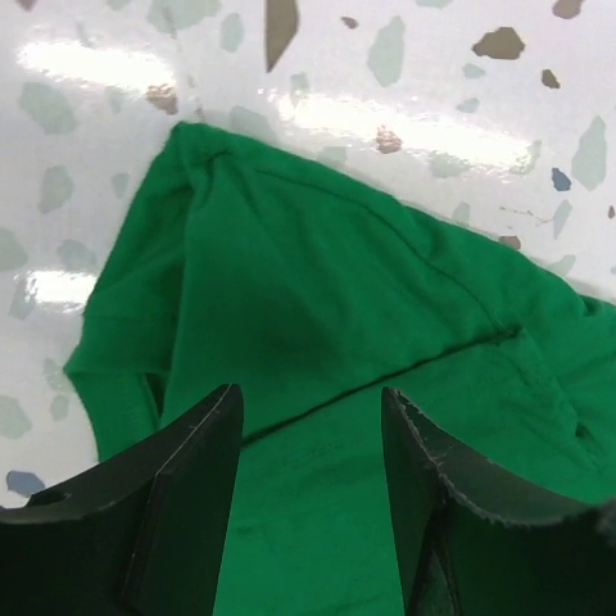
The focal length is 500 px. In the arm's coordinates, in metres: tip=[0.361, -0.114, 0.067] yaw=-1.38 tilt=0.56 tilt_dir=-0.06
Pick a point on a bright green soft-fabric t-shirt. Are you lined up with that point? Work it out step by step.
Bright green soft-fabric t-shirt: at (262, 272)
Where the gripper would land: (299, 353)
Error right in the picture ~ -0.012 m
Error up in the picture ~ 0.031 m
Picture right, in the arm's axes = (cos(yaw), sin(yaw)) = (cos(-1.38), sin(-1.38)) = (0.190, -0.982)
Picture up, in the arm's axes = (-sin(yaw), cos(yaw)) = (0.982, 0.190)
Move = error right * picture right + error up * picture up = -0.012 * (0.190, -0.982) + 0.031 * (0.982, 0.190) = (0.028, 0.018) m
Goal = tip + move = (0.361, -0.114) + (0.028, 0.018) = (0.389, -0.096) m
Length of the move = sqrt(0.028**2 + 0.018**2) = 0.033 m
Lined up (within 0.02 m)? 0.033 >= 0.02, so no
